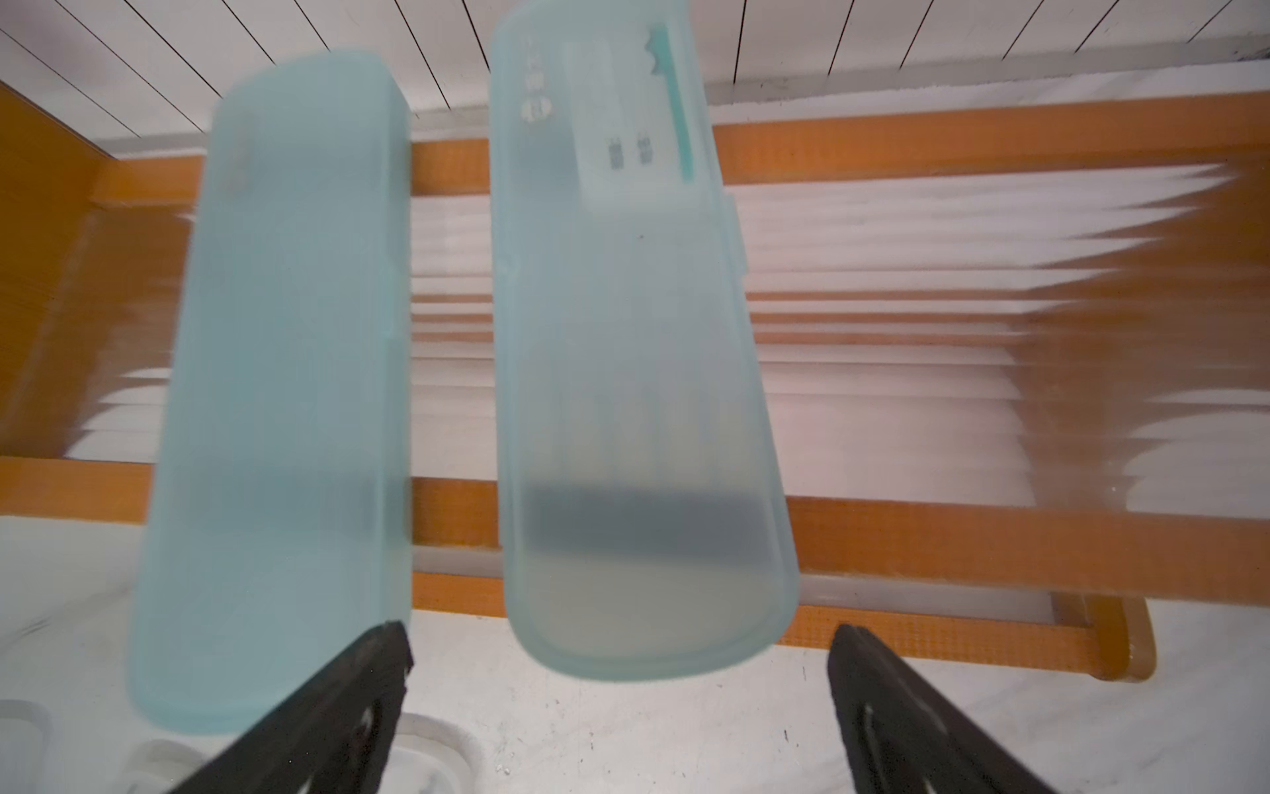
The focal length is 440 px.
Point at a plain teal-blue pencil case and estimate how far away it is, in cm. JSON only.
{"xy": [289, 411], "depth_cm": 13.3}
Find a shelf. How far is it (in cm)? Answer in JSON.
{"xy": [964, 544], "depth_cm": 11.7}
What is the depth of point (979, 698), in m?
0.24
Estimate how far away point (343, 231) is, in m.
0.15
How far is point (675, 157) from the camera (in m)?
0.14
